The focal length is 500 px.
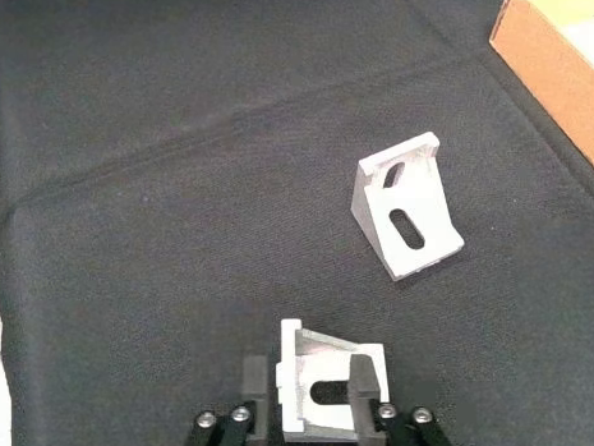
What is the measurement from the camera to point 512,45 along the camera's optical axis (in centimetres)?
27.3

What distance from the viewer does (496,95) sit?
27.3 centimetres

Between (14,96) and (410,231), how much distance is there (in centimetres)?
22.6

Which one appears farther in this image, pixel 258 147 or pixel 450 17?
pixel 450 17

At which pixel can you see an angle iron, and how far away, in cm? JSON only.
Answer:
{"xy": [318, 372], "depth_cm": 19.6}

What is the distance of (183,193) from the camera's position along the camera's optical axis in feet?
0.793

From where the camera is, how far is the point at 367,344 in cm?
20.3

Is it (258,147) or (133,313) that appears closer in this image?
(133,313)

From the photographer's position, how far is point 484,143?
257 mm

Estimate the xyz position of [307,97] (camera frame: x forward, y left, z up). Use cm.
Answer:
(27.1, -0.5, 6.8)

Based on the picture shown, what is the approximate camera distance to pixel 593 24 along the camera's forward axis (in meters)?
0.298

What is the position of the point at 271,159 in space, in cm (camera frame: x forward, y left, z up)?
(25.2, 1.3, 3.2)

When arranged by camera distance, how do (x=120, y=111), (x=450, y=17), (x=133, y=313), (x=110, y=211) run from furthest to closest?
(x=450, y=17) → (x=120, y=111) → (x=110, y=211) → (x=133, y=313)

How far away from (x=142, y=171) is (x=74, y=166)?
0.036m

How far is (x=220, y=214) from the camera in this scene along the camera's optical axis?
23.7 cm

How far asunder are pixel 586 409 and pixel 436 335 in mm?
60

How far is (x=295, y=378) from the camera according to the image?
0.559 feet

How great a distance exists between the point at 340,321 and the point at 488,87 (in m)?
0.156
